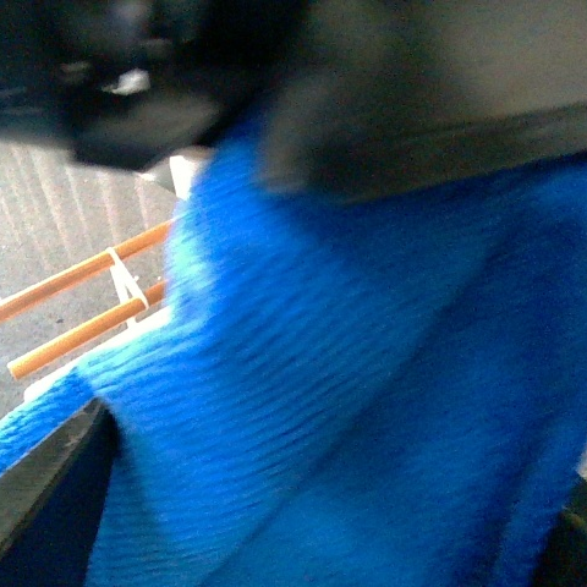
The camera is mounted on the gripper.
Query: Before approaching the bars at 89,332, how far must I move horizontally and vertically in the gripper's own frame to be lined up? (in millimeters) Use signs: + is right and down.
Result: (-127, 160)
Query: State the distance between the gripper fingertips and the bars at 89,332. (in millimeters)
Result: 336
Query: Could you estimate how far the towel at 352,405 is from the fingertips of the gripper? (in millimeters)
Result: 26
